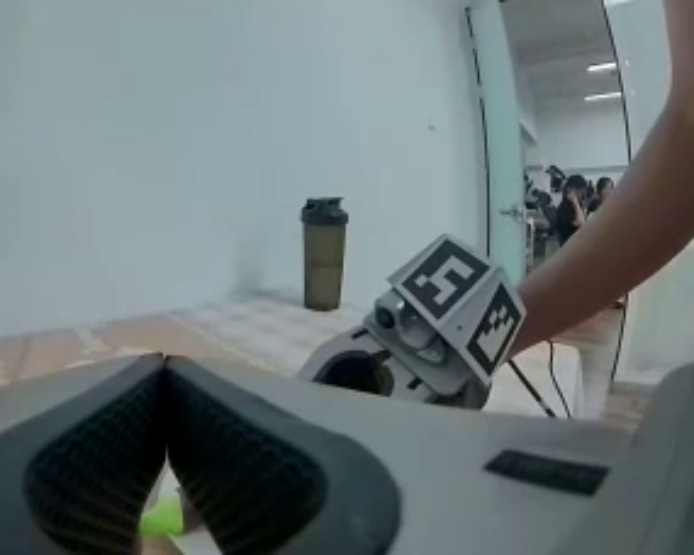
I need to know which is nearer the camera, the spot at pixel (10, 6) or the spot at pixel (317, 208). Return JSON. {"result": "spot at pixel (10, 6)"}
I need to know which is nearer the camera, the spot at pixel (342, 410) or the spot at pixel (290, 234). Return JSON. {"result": "spot at pixel (342, 410)"}
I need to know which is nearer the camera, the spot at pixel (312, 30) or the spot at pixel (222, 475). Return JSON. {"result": "spot at pixel (222, 475)"}
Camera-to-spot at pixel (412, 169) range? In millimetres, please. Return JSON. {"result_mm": 1614}
